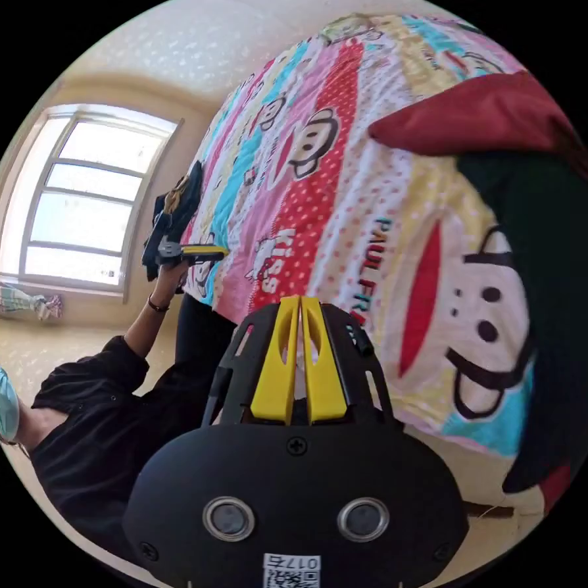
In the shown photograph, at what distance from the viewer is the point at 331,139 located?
0.957 ft

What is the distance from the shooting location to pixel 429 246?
0.183 metres

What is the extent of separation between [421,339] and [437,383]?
0.056 meters

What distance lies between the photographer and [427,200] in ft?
0.597

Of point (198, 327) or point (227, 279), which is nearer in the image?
point (227, 279)

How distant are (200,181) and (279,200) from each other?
84.2 cm

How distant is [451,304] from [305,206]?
27.4 cm

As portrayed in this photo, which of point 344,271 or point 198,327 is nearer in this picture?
point 344,271

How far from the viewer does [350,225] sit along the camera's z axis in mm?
247

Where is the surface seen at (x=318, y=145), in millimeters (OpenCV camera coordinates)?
(48, -313, 313)

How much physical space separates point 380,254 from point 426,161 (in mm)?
159

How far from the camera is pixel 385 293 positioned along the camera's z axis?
0.210m

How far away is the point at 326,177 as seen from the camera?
29.0 centimetres

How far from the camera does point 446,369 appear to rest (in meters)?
0.151

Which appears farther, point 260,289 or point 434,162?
point 260,289

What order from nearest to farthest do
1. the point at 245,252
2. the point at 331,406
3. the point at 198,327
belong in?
the point at 331,406, the point at 245,252, the point at 198,327

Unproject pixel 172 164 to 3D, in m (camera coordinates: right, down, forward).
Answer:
(-1.305, -1.405, 1.453)

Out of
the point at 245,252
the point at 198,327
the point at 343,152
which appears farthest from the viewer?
the point at 198,327

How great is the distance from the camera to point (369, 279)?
0.223 m

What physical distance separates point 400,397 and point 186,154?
2486mm

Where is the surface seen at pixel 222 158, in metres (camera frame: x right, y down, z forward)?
(-0.334, -0.634, 0.696)

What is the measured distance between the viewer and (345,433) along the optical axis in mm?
45
